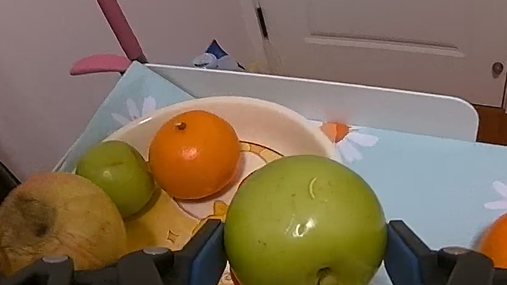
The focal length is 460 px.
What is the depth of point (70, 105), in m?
0.867
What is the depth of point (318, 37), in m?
1.429
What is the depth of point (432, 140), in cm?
31.6
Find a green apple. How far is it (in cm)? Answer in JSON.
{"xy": [303, 232], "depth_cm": 11.9}
